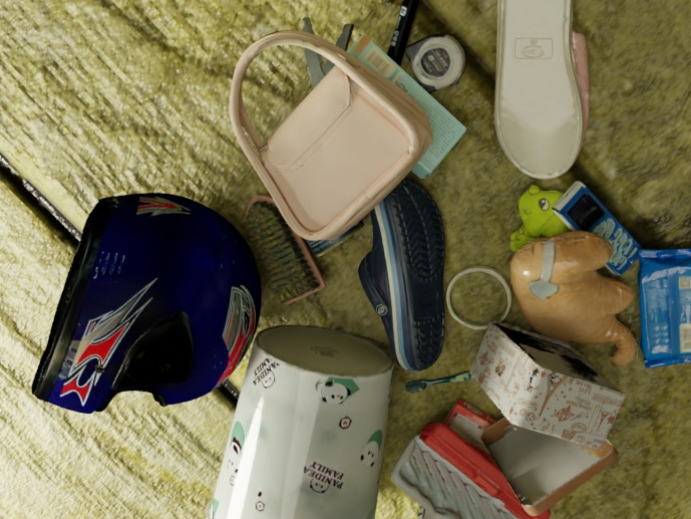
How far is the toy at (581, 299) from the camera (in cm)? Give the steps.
Opposite edges: (513, 254), (634, 358)
True size across the line of sight ≈ 19.9 cm
Size in the image = √((634 − 513)² + (358 − 254)²) = 160 px
Focal length ≈ 920 px
Distance from the camera = focal length × true size / size in the image = 920 × 19.9 / 160 = 114.4 cm
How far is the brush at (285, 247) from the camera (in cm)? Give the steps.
Opposite edges: (257, 195), (303, 299)
True size across the line of sight ≈ 14.8 cm
Size in the image = √((303 − 257)² + (299 − 195)²) = 114 px
Distance from the camera = focal length × true size / size in the image = 920 × 14.8 / 114 = 119.4 cm
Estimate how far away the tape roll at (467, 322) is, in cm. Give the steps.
Opposite edges: (444, 298), (512, 298)
True size across the line of sight ≈ 8.9 cm
Size in the image = 512 − 444 = 68 px
Distance from the camera = focal length × true size / size in the image = 920 × 8.9 / 68 = 120.4 cm
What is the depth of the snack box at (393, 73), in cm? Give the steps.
Opposite edges: (349, 48), (454, 147)
True size across the line of sight ≈ 17.5 cm
Size in the image = √((454 − 349)² + (147 − 48)²) = 144 px
Distance from the camera = focal length × true size / size in the image = 920 × 17.5 / 144 = 111.8 cm
